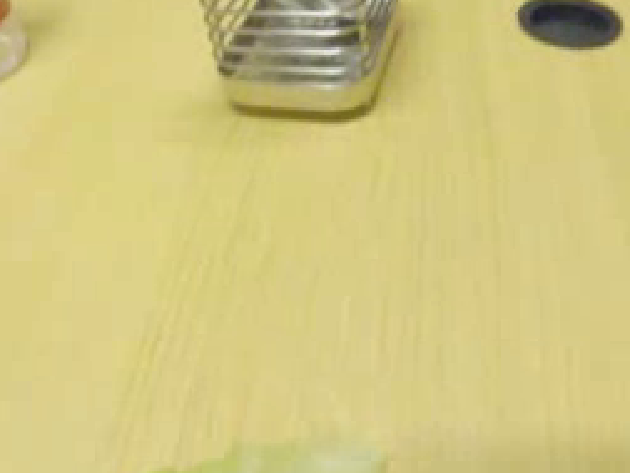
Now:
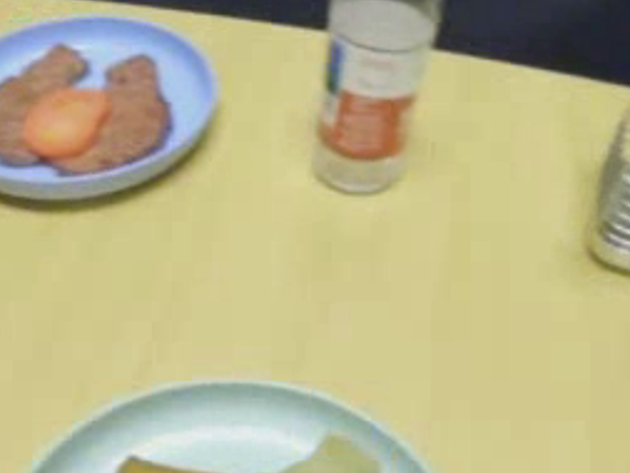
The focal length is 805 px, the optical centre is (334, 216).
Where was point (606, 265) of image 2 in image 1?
[248, 109]
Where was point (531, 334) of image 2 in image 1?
[108, 211]
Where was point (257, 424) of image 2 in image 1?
out of view
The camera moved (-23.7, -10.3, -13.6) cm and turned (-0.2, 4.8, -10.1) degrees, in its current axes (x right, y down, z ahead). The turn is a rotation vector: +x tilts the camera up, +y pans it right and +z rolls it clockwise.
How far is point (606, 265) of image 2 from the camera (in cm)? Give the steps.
Same point in image 1: (248, 109)
Lens distortion: too large to triangulate
Depth ≈ 51.1 cm
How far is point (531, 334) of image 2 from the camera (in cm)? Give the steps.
Same point in image 1: (108, 211)
Lens distortion: too large to triangulate
Depth ≈ 45.9 cm
